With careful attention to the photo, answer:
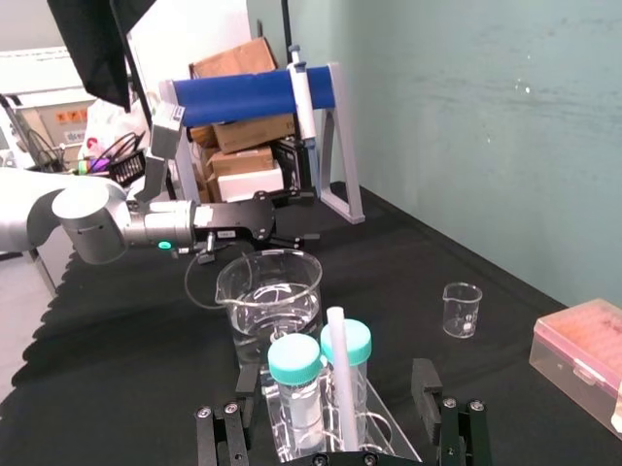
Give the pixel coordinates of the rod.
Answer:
[337, 359]

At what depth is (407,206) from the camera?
1234mm

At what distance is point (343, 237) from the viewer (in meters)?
0.67

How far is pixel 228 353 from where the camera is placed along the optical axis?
16.79 inches

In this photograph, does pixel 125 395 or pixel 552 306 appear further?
pixel 552 306

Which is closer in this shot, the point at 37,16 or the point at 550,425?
the point at 550,425

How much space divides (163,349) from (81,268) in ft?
0.98

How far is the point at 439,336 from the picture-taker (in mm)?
428

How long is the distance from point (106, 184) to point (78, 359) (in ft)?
0.67

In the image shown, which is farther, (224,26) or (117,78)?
(224,26)

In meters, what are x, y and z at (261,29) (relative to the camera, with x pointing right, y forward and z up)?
(-0.306, 2.201, 1.215)

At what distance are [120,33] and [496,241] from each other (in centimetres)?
114.6

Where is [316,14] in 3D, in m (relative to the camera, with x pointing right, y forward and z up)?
(0.006, 1.507, 0.895)

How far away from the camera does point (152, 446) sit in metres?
0.33

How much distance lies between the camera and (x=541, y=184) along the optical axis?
2.479ft

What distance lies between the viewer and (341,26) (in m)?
1.35

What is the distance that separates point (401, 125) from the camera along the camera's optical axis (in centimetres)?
115.4

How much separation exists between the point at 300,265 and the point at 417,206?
2.873ft
